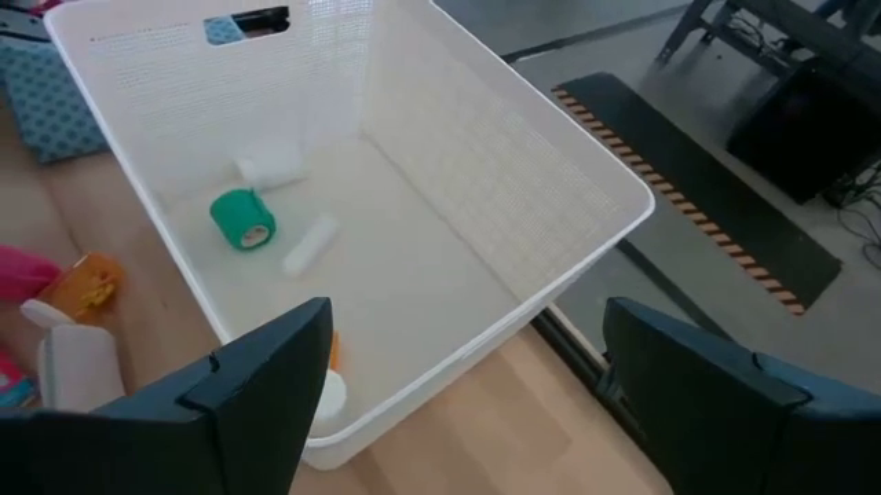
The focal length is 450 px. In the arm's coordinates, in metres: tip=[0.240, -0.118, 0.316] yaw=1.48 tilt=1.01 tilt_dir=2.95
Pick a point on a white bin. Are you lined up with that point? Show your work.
White bin: pixel (454, 179)
Spot straight below the gripper: below the image
Offset right in the image ≈ 0.047 m
Offset up in the image ≈ 0.308 m
Image right, in the arm's axes = (cos(yaw), sin(yaw)) = (cos(1.48), sin(1.48)) = (0.091, 0.996)
Image up, in the arm's axes = (-sin(yaw), cos(yaw)) = (-0.996, 0.091)
Move = offset right × image right + offset up × image up = 0.047 × (0.091, 0.996) + 0.308 × (-0.996, 0.091) = (-0.302, 0.075) m
New position = tip + move = (0.240, -0.118) + (-0.302, 0.075) = (-0.062, -0.043) m
Distance to move = √((-0.302)² + 0.075²) = 0.311 m
Lined up (within 0.02 m)? 0.311 ≥ 0.02, so no
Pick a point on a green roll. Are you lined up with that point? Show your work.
Green roll: pixel (244, 217)
Spot straight below the gripper: below the image
Offset right in the image ≈ -0.164 m
Offset up in the image ≈ 0.239 m
Image right, in the arm's axes = (cos(yaw), sin(yaw)) = (cos(1.48), sin(1.48)) = (0.091, 0.996)
Image up, in the arm's axes = (-sin(yaw), cos(yaw)) = (-0.996, 0.091)
Move = offset right × image right + offset up × image up = -0.164 × (0.091, 0.996) + 0.239 × (-0.996, 0.091) = (-0.253, -0.142) m
New position = tip + move = (0.240, -0.118) + (-0.253, -0.142) = (-0.013, -0.260) m
Distance to move = √((-0.253)² + (-0.142)²) = 0.290 m
Lined up (within 0.02 m)? 0.290 ≥ 0.02, so no
